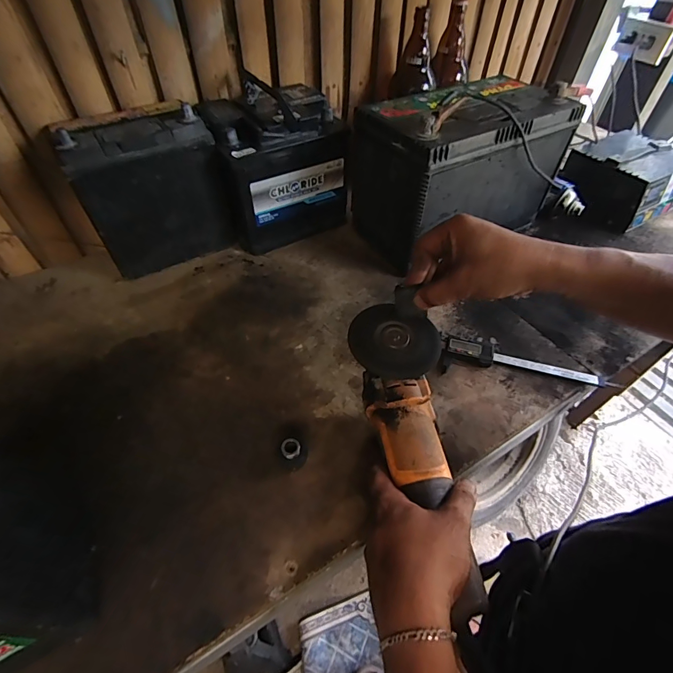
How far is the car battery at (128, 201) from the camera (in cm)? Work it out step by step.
Edges: (115, 114), (167, 268)
True size ~ 25.3 cm
Size in pixels = sqrt((167 - 115)**2 + (268 - 114)**2) = 163 px
Focal length ~ 380 px
Distance from the camera = focal length * true size / size in pixels = 380 * 25.3 / 163 = 59.0 cm
